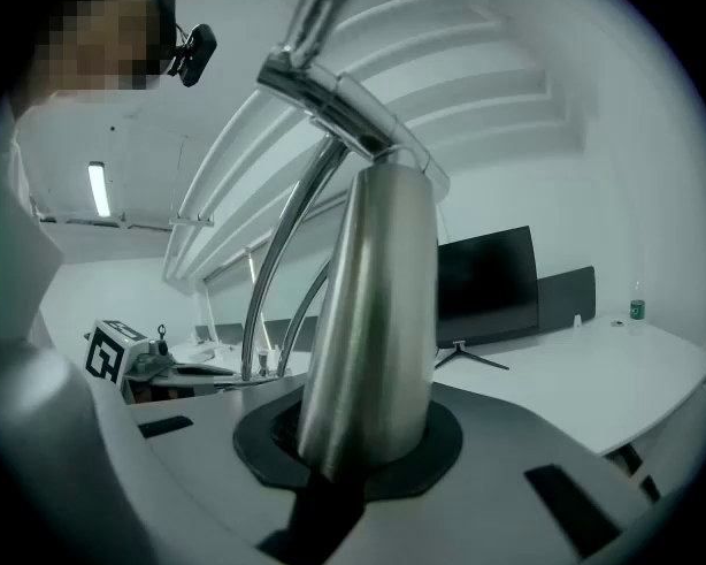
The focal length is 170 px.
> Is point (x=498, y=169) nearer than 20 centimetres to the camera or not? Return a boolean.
false
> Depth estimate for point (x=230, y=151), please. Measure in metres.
0.848 metres
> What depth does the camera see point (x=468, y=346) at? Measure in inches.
24.7 inches
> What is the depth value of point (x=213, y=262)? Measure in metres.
1.998 metres
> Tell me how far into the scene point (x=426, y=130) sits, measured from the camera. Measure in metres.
0.682 metres
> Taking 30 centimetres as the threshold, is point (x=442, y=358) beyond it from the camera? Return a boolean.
true
